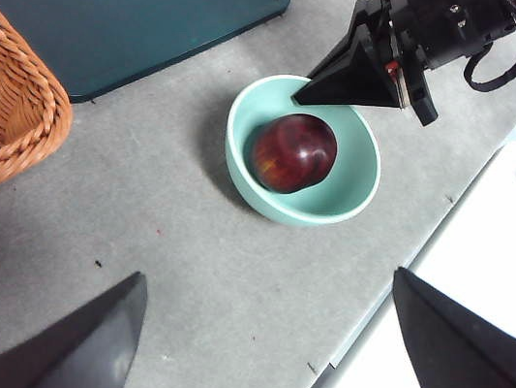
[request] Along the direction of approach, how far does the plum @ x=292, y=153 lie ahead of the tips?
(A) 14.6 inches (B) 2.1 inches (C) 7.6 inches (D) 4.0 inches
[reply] C
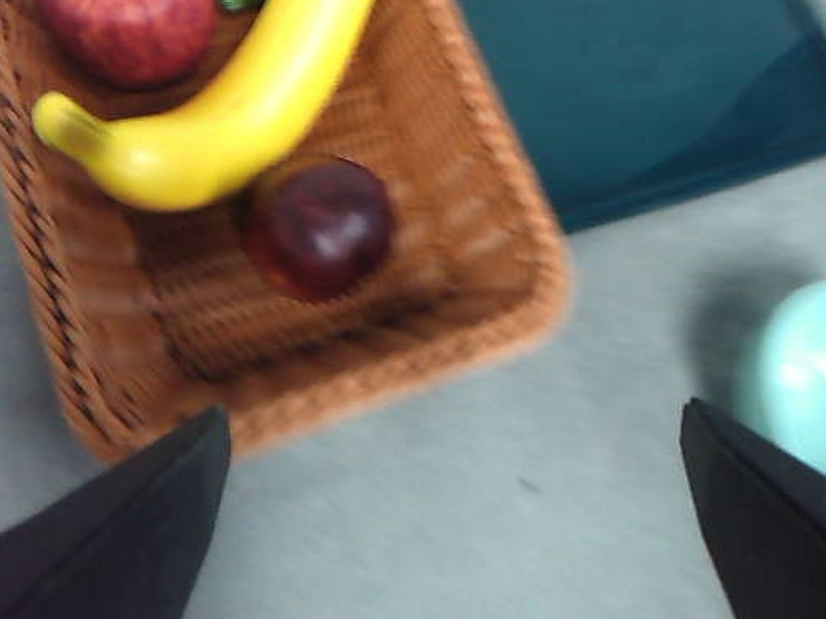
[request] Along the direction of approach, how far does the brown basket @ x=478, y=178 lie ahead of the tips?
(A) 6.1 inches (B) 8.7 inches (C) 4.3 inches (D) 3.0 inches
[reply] B
